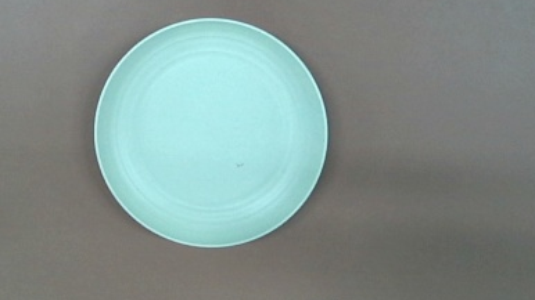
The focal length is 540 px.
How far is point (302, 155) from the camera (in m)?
0.54
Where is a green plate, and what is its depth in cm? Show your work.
Pixel: (211, 133)
Opposite edges: (93, 132), (327, 132)
Size in the image = 327 − 93 = 234 px
Physical size ≈ 23.0 cm
Depth = focal length × physical size / size in the image = 540 × 23.0 / 234 = 53.1 cm
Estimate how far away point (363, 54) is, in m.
0.53
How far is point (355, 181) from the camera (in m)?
0.55
